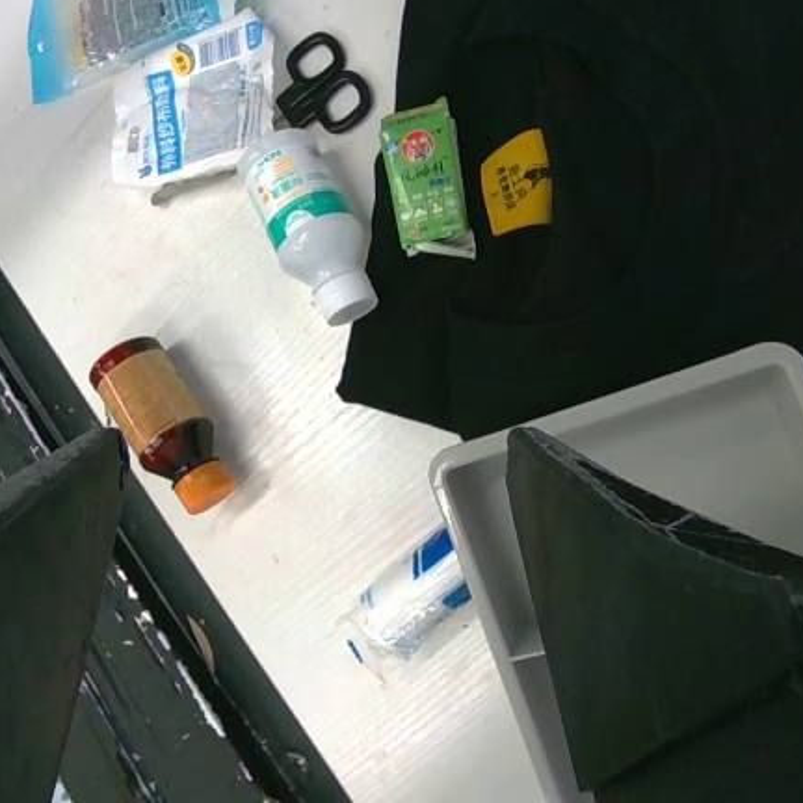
the grey divided tray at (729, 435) vs the white packet at (194, 105) gripper proximity:
the grey divided tray
sensor-to-yellow label at (515, 175) distance:
32 cm
hand lateral shift for the amber bottle:
left by 9 cm
the black cloth at (709, 67) horizontal side vs hand:
right
left/right shift for the yellow label at (515, 175):
right by 9 cm
the amber bottle forward distance from tips along the tool axis:
14 cm
